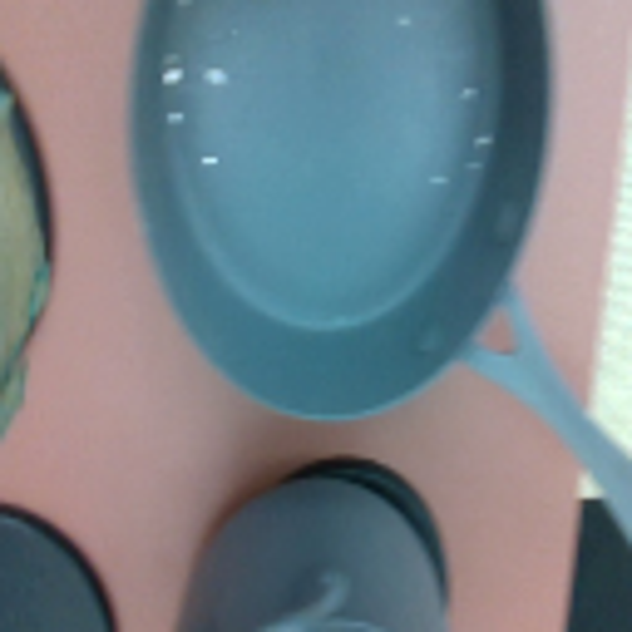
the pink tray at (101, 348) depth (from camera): 253 millimeters
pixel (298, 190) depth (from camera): 232 millimeters
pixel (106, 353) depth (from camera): 253 millimeters
